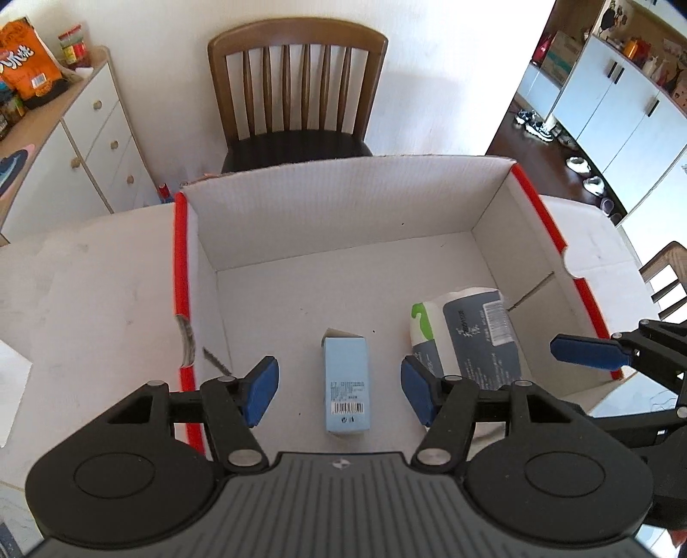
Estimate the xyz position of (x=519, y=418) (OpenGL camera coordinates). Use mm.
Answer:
(47, -36, -70)

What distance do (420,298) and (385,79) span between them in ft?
2.709

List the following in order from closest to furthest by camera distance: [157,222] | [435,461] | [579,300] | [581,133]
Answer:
[435,461] → [579,300] → [157,222] → [581,133]

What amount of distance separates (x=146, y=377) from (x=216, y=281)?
10.7 centimetres

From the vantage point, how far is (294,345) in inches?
10.24

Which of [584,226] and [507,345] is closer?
[507,345]

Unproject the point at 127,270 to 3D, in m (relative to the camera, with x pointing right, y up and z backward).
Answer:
(-0.215, 0.013, -0.272)

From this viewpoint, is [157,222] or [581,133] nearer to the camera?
[157,222]

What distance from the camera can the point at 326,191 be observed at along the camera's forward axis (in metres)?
0.232

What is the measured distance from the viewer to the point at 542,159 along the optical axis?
1753mm

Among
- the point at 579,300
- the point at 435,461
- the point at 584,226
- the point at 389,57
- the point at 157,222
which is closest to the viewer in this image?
the point at 435,461

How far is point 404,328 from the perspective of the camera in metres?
0.275

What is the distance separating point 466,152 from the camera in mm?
1163

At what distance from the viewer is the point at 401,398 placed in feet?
0.806

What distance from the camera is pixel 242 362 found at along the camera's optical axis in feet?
0.818

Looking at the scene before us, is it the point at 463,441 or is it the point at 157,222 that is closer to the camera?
the point at 463,441

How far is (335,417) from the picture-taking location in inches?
8.08

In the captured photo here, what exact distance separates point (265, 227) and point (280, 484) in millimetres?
219

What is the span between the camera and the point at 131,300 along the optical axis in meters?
0.259

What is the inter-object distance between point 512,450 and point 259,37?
2.851ft

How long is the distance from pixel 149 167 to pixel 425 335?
3.502ft

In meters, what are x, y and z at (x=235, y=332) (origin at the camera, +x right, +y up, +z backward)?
(-0.089, -0.041, -0.260)

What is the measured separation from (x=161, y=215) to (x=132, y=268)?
69 mm
